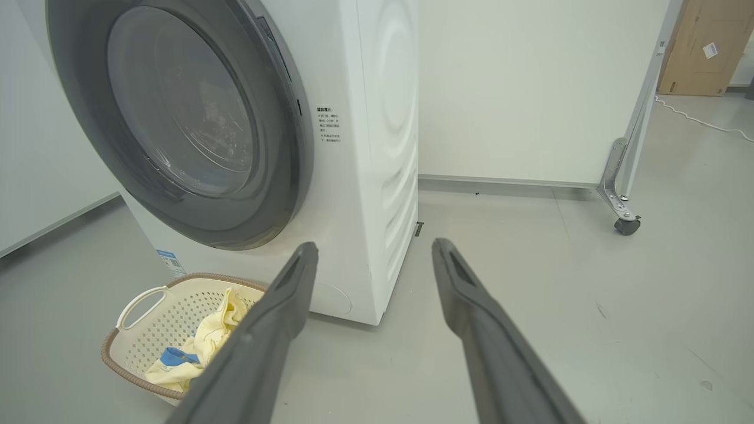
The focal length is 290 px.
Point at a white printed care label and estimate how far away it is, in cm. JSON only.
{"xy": [328, 118], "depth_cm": 39.5}
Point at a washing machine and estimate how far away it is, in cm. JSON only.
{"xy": [244, 98], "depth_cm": 39.9}
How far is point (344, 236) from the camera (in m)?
0.502
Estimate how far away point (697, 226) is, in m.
0.829
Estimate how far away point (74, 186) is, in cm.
110.9
